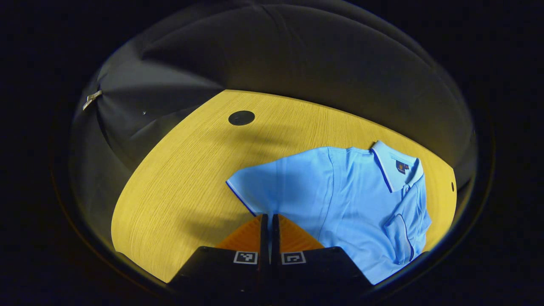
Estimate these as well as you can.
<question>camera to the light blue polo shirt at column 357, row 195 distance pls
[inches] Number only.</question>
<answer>6</answer>
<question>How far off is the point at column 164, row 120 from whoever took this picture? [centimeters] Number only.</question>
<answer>30</answer>
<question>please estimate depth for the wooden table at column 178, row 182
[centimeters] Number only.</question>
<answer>16</answer>
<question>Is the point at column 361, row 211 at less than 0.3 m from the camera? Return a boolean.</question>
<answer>true</answer>
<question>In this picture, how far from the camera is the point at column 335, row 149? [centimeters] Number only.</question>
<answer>20</answer>
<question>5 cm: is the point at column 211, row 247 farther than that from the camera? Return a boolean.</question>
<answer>true</answer>
